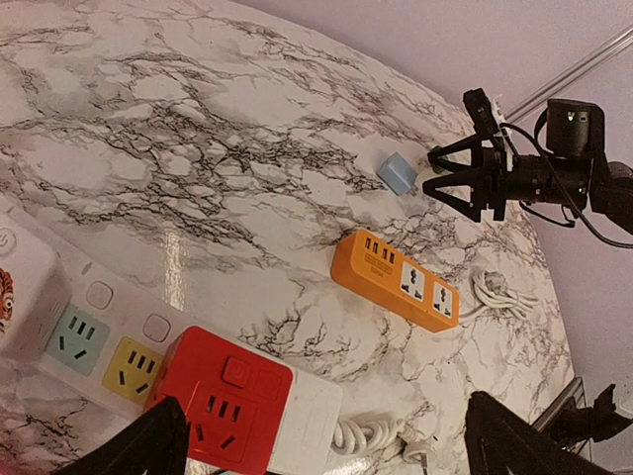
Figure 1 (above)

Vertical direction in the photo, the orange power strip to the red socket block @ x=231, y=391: down.
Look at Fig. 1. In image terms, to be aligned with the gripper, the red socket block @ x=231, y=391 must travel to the right.
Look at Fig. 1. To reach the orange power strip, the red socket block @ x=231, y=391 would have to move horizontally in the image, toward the right.
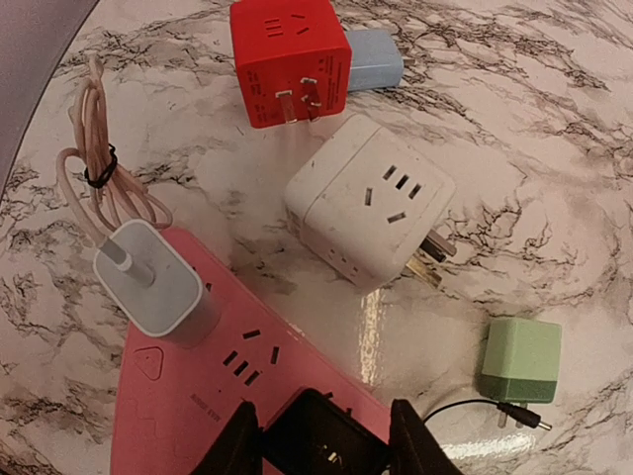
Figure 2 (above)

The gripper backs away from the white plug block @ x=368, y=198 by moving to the left.
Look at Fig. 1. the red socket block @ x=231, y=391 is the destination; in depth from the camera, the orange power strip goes closer
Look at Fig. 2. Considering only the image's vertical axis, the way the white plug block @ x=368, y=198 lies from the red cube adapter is down.
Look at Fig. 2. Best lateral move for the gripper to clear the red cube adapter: right.
